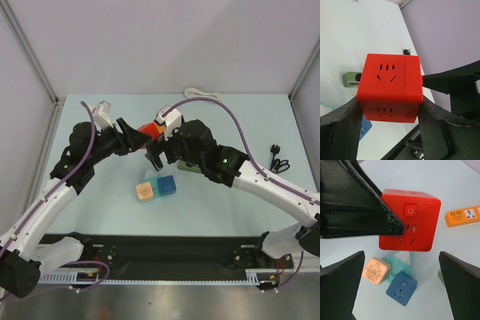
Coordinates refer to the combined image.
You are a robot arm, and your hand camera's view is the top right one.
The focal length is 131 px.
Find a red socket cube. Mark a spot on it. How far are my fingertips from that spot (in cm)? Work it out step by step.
Where the fingertips would meet: at (390, 95), depth ≈ 14.9 cm
Red socket cube: at (389, 88), depth ≈ 11.4 cm
Forward = object depth - fingertip depth = 11.4 - 14.9 = -3.5 cm
Right of the fingertips ≈ 0.0 cm
Down from the fingertips ≈ -1.0 cm
Distance = sqrt(forward^2 + right^2 + down^2) = sqrt((-3.5)^2 + 0.0^2 + (-1.0)^2) = 3.6 cm
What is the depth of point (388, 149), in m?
0.478
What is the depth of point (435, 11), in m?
0.747
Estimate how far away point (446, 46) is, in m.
0.755
